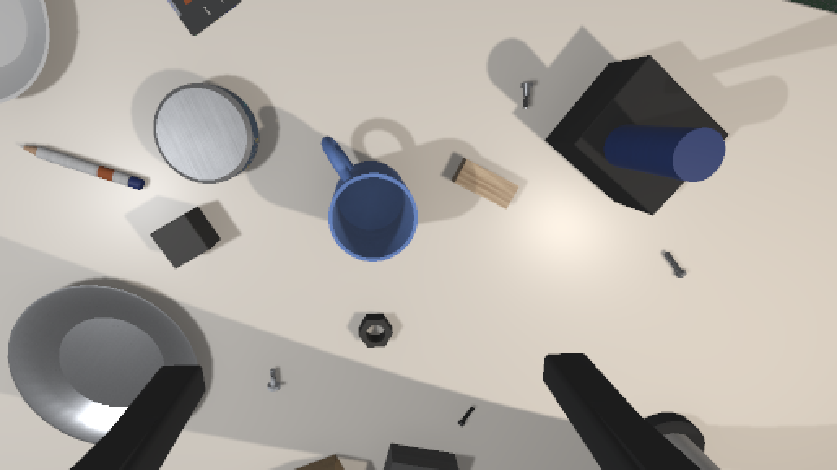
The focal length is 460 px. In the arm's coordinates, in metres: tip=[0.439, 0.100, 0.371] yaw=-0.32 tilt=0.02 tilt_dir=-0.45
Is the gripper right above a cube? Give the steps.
Cube: at (186, 238)
Spot straight below the gripper: (364, 177)
Gap right in the image ≈ -0.166 m
Gap up in the image ≈ -0.047 m
Image right, in the arm's axes = (cos(yaw), sin(yaw)) = (cos(-0.32), sin(-0.32)) = (0.949, -0.315)
Image up, in the arm's axes = (-sin(yaw), cos(yaw)) = (0.315, 0.949)
Move = gap right × image right + gap up × image up = -0.166 × (0.949, -0.315) + (-0.047) × (0.315, 0.949) = (-0.172, 0.008) m
Target = tip + move = (0.439, 0.100) + (-0.172, 0.008) = (0.267, 0.108) m
Distance to move = √((-0.172)² + 0.008²) = 0.172 m
Lined up (within 0.02 m)? 0.172 ≥ 0.02, so no
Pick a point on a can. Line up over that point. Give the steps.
Can: at (205, 132)
Spot straight below the gripper: (364, 177)
Gap right in the image ≈ -0.137 m
Gap up in the image ≈ 0.046 m
Image right, in the arm's axes = (cos(yaw), sin(yaw)) = (cos(-0.32), sin(-0.32)) = (0.949, -0.315)
Image up, in the arm's axes = (-sin(yaw), cos(yaw)) = (0.315, 0.949)
Move = gap right × image right + gap up × image up = -0.137 × (0.949, -0.315) + 0.046 × (0.315, 0.949) = (-0.116, 0.087) m
Target = tip + move = (0.439, 0.100) + (-0.116, 0.087) = (0.323, 0.187) m
Distance to move = √((-0.116)² + 0.087²) = 0.145 m
Lined up before the move (within 0.02 m)? 0.145 ≥ 0.02, so no
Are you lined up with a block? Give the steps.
Block: at (485, 182)
Spot straight below the gripper: (364, 177)
Gap right in the image ≈ 0.116 m
Gap up in the image ≈ -0.006 m
Image right, in the arm's axes = (cos(yaw), sin(yaw)) = (cos(-0.32), sin(-0.32)) = (0.949, -0.315)
Image up, in the arm's axes = (-sin(yaw), cos(yaw)) = (0.315, 0.949)
Move = gap right × image right + gap up × image up = 0.116 × (0.949, -0.315) + (-0.006) × (0.315, 0.949) = (0.108, -0.042) m
Target = tip + move = (0.439, 0.100) + (0.108, -0.042) = (0.547, 0.058) m
Distance to move = √(0.108² + (-0.042)²) = 0.116 m
Lined up (within 0.02 m)? 0.116 ≥ 0.02, so no
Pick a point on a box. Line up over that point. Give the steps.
Box: at (616, 108)
Spot straight below the gripper: (364, 177)
Gap right in the image ≈ 0.208 m
Gap up in the image ≈ 0.059 m
Image right, in the arm's axes = (cos(yaw), sin(yaw)) = (cos(-0.32), sin(-0.32)) = (0.949, -0.315)
Image up, in the arm's axes = (-sin(yaw), cos(yaw)) = (0.315, 0.949)
Move = gap right × image right + gap up × image up = 0.208 × (0.949, -0.315) + 0.059 × (0.315, 0.949) = (0.216, -0.010) m
Target = tip + move = (0.439, 0.100) + (0.216, -0.010) = (0.655, 0.090) m
Distance to move = √(0.216² + (-0.010)²) = 0.216 m
Lined up before the move (within 0.02 m)? 0.216 ≥ 0.02, so no
